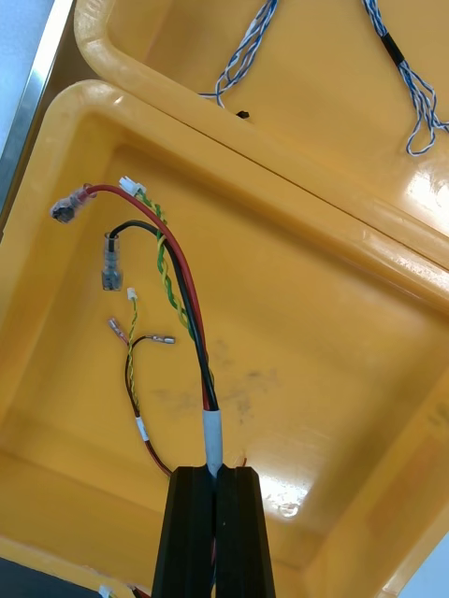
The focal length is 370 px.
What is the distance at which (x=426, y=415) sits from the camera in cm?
29.3

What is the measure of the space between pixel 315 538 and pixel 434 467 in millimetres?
133

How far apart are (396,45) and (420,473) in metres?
0.300

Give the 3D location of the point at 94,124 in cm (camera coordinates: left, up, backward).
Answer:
(6.4, 9.1, -19.2)

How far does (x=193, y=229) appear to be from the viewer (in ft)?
0.850

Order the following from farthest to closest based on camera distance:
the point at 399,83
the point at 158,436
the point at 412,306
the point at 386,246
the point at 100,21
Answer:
1. the point at 158,436
2. the point at 412,306
3. the point at 399,83
4. the point at 386,246
5. the point at 100,21

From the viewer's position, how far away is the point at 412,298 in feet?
0.906

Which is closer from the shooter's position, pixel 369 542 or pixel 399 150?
pixel 399 150

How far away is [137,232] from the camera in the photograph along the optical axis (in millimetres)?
259

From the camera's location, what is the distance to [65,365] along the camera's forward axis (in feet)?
0.929

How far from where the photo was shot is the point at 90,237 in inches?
10.22

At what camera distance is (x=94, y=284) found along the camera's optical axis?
0.268 meters

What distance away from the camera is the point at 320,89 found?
9.43 inches

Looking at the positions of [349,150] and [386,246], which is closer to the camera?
[386,246]

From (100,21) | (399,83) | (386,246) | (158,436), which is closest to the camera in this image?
(100,21)

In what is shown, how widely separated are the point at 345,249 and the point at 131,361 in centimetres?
17.3

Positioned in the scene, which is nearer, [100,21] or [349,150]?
[100,21]

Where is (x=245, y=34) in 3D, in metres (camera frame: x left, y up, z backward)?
(-0.018, 0.167, -0.230)

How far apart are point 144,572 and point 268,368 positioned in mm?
175

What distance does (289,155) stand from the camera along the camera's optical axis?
0.190m

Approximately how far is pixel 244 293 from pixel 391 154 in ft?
0.457

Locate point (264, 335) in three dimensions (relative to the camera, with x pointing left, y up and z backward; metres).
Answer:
(-0.036, -0.028, -0.281)
